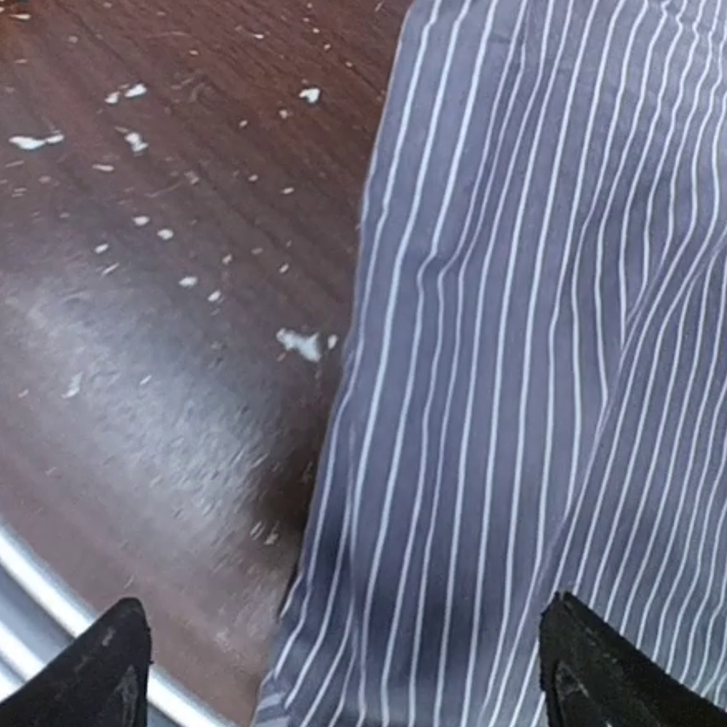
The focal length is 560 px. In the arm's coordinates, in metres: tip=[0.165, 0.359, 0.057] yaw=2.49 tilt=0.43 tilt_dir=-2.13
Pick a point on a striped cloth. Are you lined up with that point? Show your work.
Striped cloth: at (597, 401)
Spot straight below the gripper: (352, 544)
Gap right in the picture: about 0.066 m
Gap up in the picture: about 0.036 m
Picture right, in the arm's axes = (cos(yaw), sin(yaw)) = (cos(2.49), sin(2.49)) = (-0.795, 0.606)
Picture up, in the arm's axes = (-sin(yaw), cos(yaw)) = (-0.606, -0.795)
Move = gap right * picture right + gap up * picture up = 0.066 * (-0.795, 0.606) + 0.036 * (-0.606, -0.795) = (-0.074, 0.011) m
Goal = tip + move = (0.165, 0.359) + (-0.074, 0.011) = (0.091, 0.370) m
Length of the move = sqrt((-0.074)^2 + 0.011^2) = 0.075 m
Lined up (within 0.02 m)? 0.075 >= 0.02, so no
